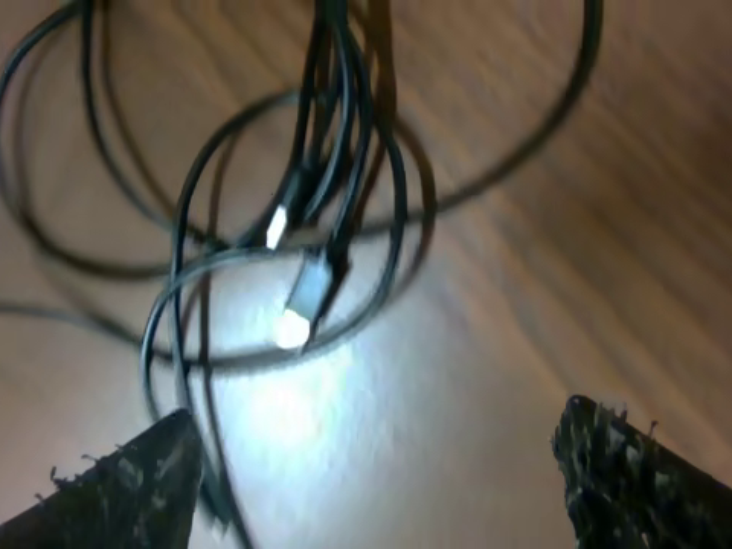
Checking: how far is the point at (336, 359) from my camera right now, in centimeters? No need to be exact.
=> ~20cm
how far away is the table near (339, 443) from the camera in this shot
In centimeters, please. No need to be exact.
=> ~21cm
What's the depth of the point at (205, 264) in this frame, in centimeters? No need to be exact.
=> ~21cm
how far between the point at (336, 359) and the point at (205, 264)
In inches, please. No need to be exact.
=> ~3in
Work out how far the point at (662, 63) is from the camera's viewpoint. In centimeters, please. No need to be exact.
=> ~16cm
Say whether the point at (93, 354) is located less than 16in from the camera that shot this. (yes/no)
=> yes
